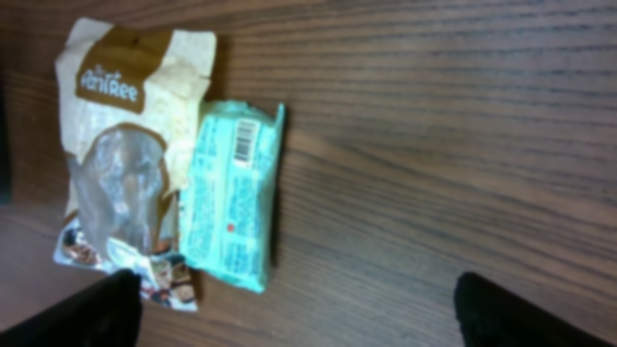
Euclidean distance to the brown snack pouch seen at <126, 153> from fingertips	7.3 in
